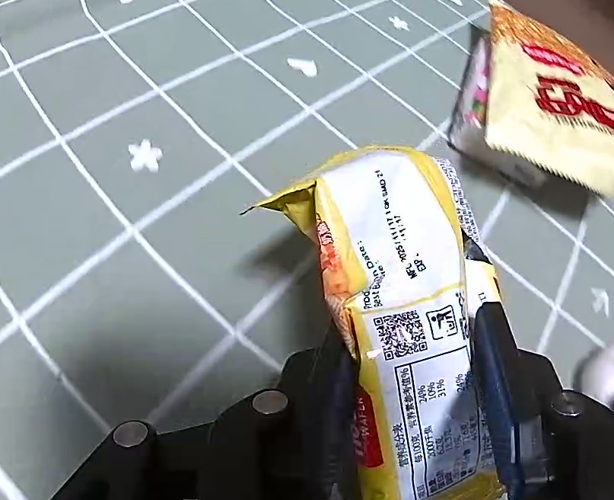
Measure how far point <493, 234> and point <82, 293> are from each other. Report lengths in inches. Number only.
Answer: 6.5
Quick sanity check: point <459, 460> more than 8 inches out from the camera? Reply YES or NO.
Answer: NO
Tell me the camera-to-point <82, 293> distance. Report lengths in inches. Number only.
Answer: 5.1
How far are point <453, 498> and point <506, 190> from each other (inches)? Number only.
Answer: 6.2
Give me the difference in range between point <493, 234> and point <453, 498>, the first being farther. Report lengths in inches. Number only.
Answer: 3.7
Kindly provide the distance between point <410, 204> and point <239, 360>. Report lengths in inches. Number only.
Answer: 2.7
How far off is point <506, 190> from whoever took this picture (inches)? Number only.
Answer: 8.4
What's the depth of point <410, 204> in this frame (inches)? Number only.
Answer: 4.3
